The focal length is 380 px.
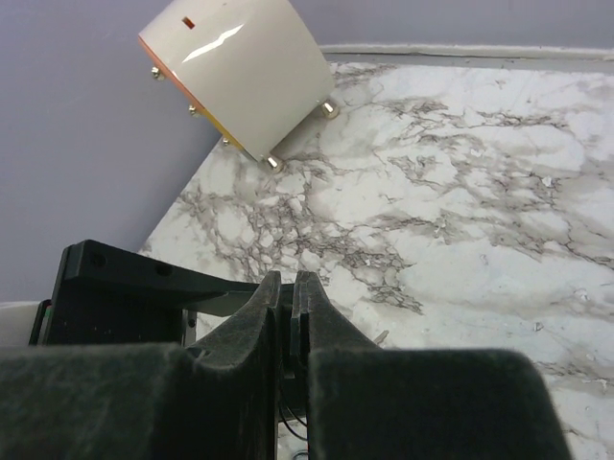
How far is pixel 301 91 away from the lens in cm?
53.0

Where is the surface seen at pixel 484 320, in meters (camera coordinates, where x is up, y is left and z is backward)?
(-0.083, -0.165, -0.353)

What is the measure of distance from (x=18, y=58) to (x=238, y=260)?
443 millimetres

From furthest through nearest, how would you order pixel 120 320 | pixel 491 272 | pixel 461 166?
1. pixel 461 166
2. pixel 491 272
3. pixel 120 320

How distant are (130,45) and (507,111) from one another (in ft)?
1.974

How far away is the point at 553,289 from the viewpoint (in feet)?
1.098

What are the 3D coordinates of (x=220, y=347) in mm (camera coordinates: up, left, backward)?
(-24, 18, -77)

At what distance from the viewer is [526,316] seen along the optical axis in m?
0.336

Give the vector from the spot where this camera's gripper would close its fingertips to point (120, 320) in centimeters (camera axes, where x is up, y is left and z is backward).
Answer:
(-2.9, 9.4, -5.1)

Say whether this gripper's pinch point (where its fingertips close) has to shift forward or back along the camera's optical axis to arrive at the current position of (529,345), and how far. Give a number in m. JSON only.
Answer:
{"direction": "forward", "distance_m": 0.175}

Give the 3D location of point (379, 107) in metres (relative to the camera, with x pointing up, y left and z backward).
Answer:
(0.186, -0.106, -0.566)

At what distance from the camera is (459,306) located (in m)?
0.371

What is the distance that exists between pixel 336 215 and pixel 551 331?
277mm

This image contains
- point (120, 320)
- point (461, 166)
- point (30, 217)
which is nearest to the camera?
point (120, 320)

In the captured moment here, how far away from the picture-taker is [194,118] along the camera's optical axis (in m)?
0.754

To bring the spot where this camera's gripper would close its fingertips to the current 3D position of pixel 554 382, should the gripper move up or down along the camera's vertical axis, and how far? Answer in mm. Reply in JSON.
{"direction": "down", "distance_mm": 105}

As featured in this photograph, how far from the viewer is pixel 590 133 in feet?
1.255

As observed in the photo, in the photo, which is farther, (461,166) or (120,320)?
(461,166)

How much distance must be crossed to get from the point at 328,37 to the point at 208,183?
0.361 m

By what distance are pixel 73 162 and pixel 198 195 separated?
21.6cm

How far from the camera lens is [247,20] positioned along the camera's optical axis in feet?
1.491

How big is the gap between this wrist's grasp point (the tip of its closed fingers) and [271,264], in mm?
385

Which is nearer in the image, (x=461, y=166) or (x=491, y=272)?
(x=491, y=272)

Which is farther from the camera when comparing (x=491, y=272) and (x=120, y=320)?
(x=491, y=272)

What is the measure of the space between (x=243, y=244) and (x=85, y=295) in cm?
39.5

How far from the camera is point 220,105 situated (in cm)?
47.7

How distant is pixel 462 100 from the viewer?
1.605ft
